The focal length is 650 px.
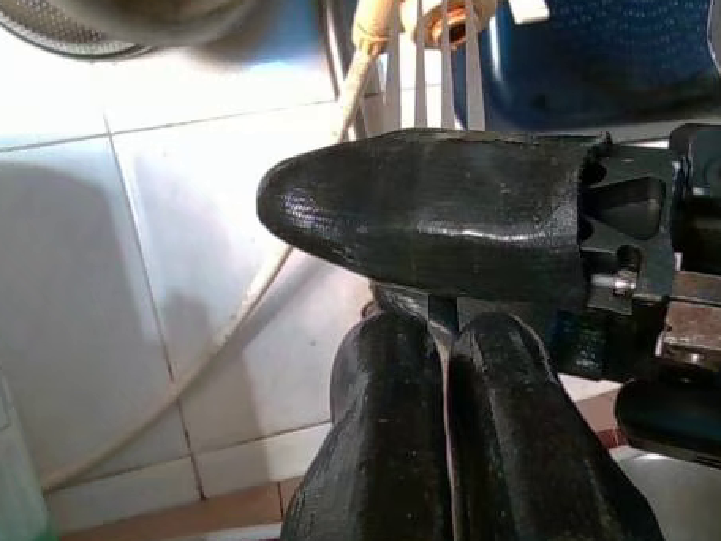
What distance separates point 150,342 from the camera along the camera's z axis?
0.45 m

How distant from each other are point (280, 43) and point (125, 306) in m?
0.21

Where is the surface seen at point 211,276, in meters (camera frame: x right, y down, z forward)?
(-0.105, 0.005, 0.457)

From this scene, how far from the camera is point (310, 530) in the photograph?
6.0 centimetres

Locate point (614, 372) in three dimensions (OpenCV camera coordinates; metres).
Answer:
(0.046, 0.019, 0.112)

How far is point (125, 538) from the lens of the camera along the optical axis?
433mm

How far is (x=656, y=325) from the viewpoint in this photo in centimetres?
9.8

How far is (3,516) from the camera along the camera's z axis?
0.905 ft

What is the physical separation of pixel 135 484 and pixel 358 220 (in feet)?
1.36

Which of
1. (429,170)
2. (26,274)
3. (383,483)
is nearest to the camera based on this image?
(383,483)

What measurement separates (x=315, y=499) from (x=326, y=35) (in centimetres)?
40.4

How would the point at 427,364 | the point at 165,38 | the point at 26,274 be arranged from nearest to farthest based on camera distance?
the point at 427,364
the point at 165,38
the point at 26,274

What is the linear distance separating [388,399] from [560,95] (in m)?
0.44

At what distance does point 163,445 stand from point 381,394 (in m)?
0.43

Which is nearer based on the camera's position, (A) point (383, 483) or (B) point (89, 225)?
(A) point (383, 483)

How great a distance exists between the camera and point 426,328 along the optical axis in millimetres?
97

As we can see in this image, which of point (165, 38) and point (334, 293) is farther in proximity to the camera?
point (334, 293)

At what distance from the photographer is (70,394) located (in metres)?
0.45

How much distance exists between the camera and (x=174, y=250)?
452 millimetres

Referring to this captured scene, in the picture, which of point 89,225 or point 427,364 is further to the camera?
point 89,225

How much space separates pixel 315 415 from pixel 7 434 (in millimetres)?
234

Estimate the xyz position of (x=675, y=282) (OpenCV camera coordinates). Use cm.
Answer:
(4.8, 0.2, 9.5)

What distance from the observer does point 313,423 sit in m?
0.48
